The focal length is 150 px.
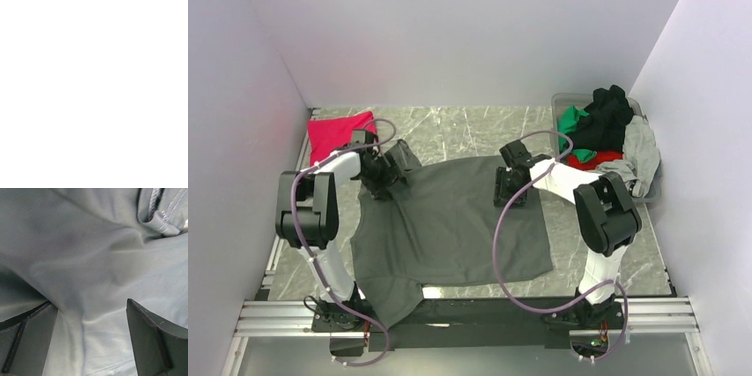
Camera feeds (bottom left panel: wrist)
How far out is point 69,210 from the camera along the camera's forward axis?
4.13 inches

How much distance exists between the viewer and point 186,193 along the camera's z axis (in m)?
0.134

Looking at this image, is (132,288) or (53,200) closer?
(53,200)

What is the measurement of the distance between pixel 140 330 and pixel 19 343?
72mm

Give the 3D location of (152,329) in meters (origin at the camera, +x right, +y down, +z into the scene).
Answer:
(0.030, 0.025, 0.078)

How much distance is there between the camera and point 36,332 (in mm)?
101

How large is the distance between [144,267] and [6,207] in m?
0.141

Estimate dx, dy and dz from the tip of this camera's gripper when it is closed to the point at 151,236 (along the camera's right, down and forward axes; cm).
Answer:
(6.0, -6.3, 0.0)

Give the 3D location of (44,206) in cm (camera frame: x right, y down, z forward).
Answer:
(-3.1, -4.8, 9.8)

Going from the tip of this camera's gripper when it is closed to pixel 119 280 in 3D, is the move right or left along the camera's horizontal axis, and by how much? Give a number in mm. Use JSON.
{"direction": "right", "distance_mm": 30}

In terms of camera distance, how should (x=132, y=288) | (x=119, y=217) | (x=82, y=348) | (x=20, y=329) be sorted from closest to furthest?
(x=20, y=329) → (x=119, y=217) → (x=132, y=288) → (x=82, y=348)

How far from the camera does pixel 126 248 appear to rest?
0.478 ft

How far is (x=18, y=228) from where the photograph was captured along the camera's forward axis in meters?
0.100

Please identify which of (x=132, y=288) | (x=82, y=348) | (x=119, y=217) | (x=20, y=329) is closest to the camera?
(x=20, y=329)

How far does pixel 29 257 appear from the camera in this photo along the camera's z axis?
11.4 cm

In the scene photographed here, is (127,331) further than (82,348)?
Yes

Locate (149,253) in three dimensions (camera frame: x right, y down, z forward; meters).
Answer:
(0.059, -0.031, 0.162)

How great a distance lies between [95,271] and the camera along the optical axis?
148mm

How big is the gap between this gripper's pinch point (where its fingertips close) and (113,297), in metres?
0.041

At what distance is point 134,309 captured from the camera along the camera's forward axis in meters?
0.118

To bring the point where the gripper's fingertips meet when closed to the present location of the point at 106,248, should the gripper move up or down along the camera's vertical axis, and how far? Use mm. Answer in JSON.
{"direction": "up", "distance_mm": 48}

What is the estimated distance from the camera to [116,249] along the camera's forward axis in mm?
141

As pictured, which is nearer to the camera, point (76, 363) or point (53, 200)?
point (53, 200)

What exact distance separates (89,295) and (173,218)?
0.113 meters

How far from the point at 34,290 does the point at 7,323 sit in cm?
5.2

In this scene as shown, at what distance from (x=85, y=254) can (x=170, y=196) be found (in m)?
0.088

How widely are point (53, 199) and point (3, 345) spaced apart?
3.42 inches
